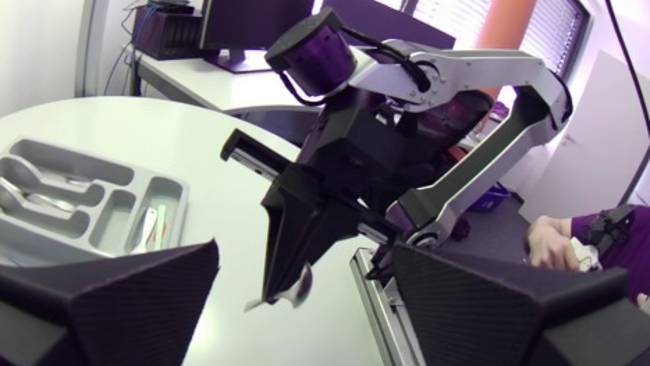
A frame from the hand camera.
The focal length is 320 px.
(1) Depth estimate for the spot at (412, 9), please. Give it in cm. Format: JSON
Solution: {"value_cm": 226.9}
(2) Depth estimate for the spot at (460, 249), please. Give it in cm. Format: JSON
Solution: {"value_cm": 202.2}
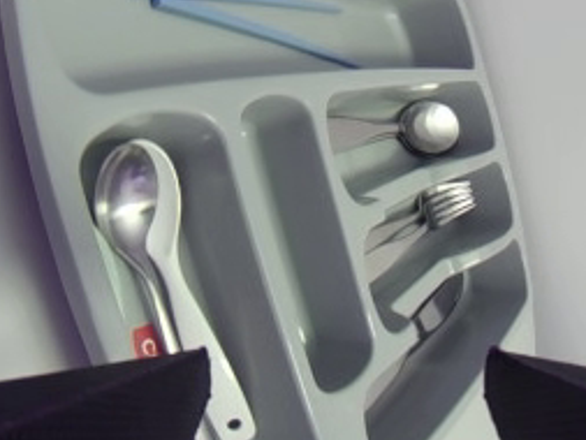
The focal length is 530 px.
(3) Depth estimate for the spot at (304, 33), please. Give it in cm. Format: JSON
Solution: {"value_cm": 31.0}
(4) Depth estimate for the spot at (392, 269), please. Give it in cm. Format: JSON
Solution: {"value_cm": 33.1}
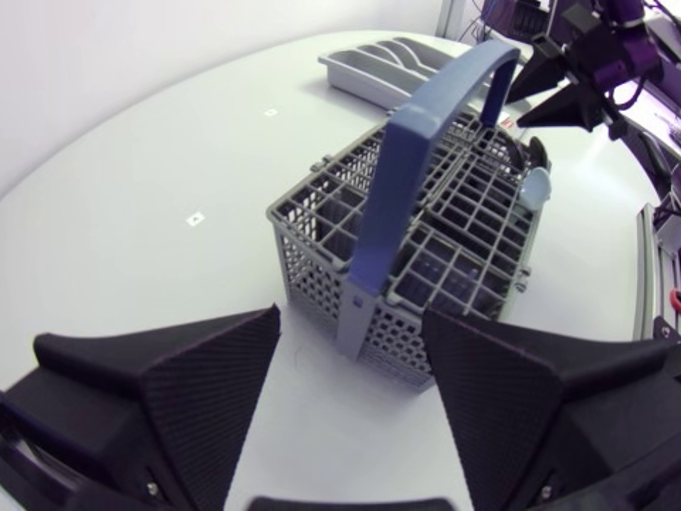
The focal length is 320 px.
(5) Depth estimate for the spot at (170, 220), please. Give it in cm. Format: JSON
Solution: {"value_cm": 32.7}
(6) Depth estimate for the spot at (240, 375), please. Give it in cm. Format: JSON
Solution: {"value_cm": 7.9}
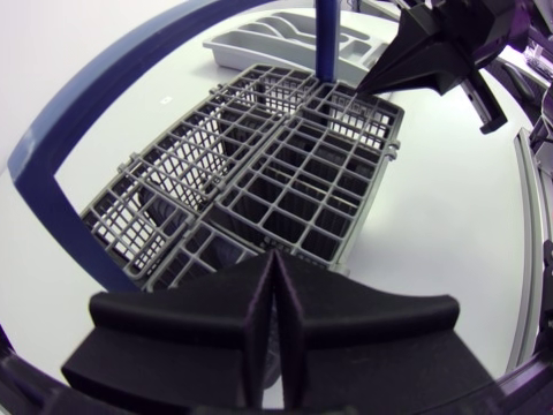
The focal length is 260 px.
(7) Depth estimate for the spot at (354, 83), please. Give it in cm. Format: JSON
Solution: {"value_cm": 40.6}
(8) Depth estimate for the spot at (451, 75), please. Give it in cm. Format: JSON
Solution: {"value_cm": 14.4}
